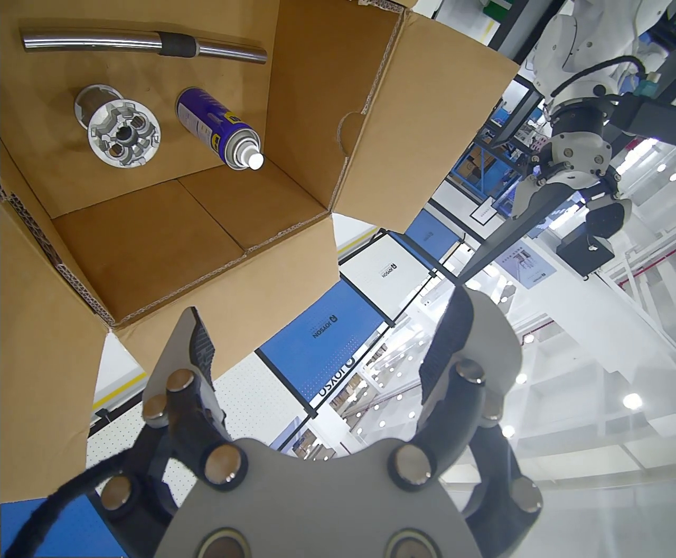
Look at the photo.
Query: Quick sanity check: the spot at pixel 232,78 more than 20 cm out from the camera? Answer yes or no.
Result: Yes
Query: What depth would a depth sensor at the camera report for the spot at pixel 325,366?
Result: 243.7 cm
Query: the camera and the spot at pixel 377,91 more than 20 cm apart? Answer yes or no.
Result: Yes
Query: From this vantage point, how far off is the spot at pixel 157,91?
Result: 24.5 cm
